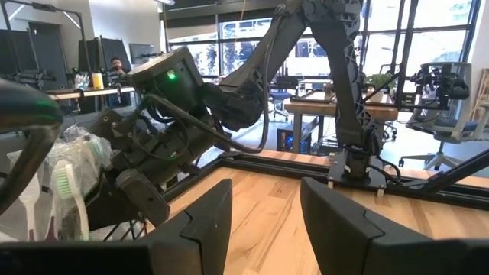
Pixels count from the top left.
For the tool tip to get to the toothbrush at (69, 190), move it eighteen centimetres to the left, seven centimetres down and eleven centimetres forward.
